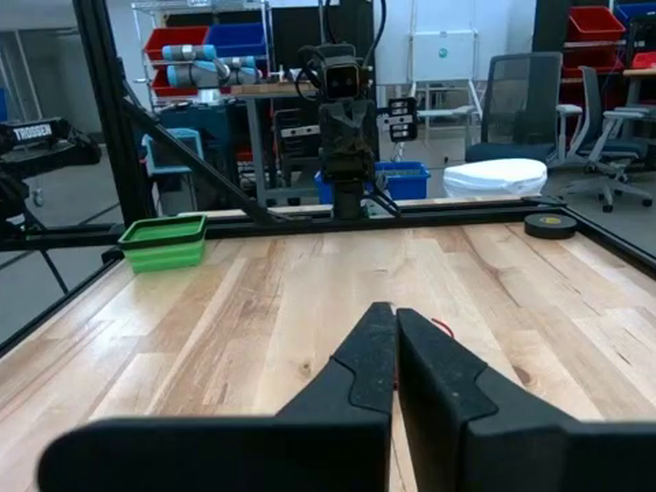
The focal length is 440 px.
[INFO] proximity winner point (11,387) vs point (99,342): Point (11,387).
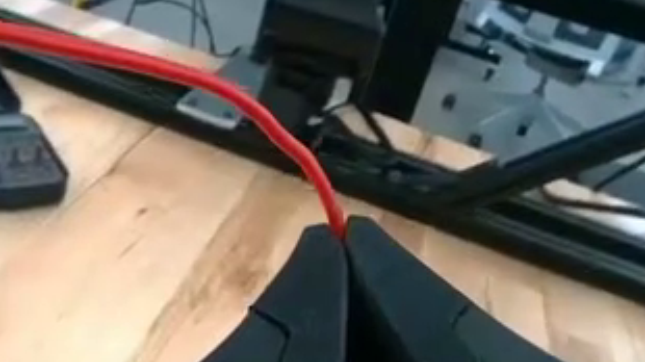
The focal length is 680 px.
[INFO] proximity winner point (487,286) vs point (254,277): Point (254,277).
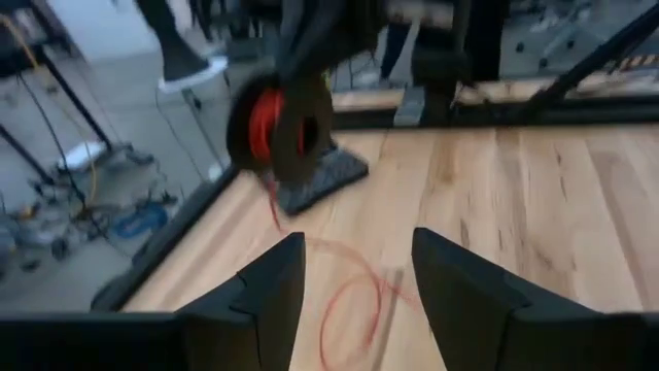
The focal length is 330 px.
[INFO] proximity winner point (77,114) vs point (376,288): Point (376,288).
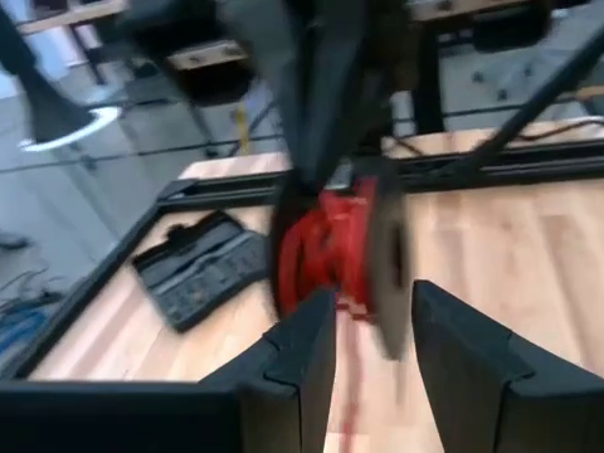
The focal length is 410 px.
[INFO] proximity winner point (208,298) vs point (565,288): Point (565,288).
